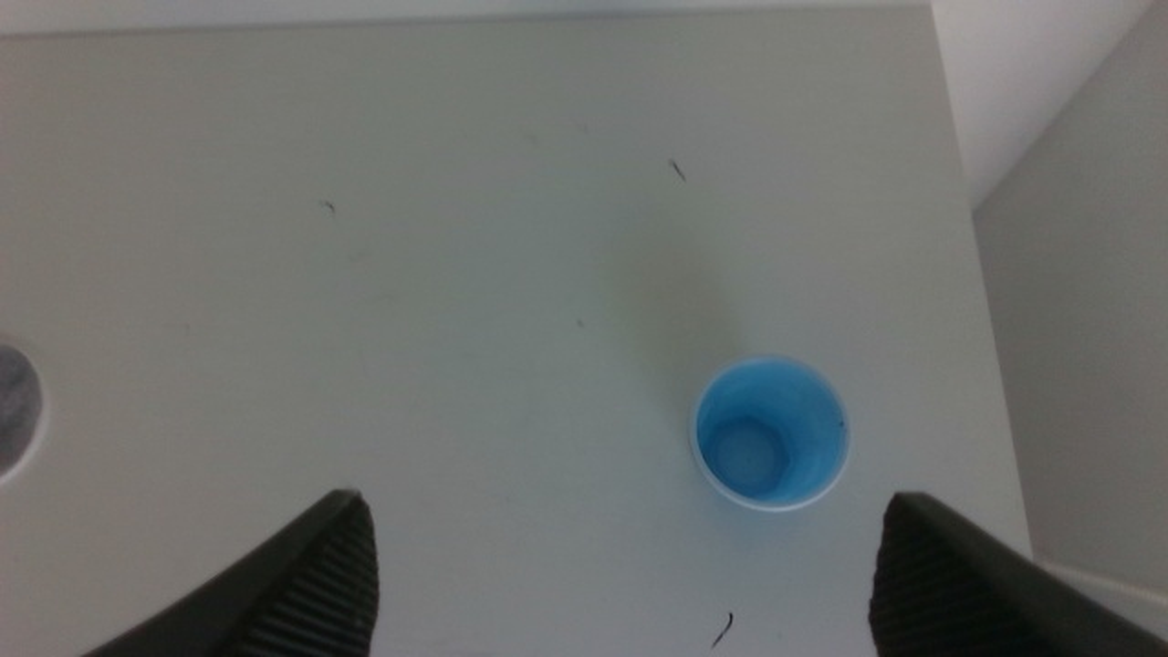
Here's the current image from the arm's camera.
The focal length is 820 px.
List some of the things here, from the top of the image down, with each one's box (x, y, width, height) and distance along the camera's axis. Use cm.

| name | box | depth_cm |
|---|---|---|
| gray round object | [0, 345, 42, 131] | 44.6 |
| blue plastic cup | [692, 358, 157, 153] | 43.7 |

